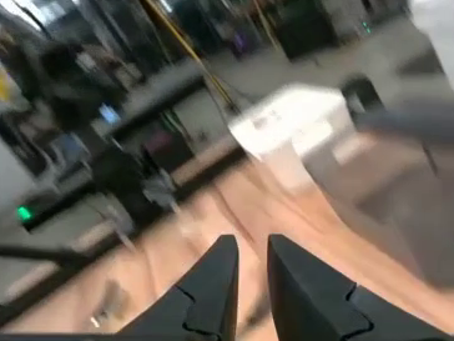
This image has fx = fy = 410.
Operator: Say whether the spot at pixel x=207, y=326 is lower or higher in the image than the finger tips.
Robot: lower
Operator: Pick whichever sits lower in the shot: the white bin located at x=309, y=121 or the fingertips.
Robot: the fingertips
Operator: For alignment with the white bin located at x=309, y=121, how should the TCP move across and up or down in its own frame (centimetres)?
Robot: right 10.9 and down 6.0
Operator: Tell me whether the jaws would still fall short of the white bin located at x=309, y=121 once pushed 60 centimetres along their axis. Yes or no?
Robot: no
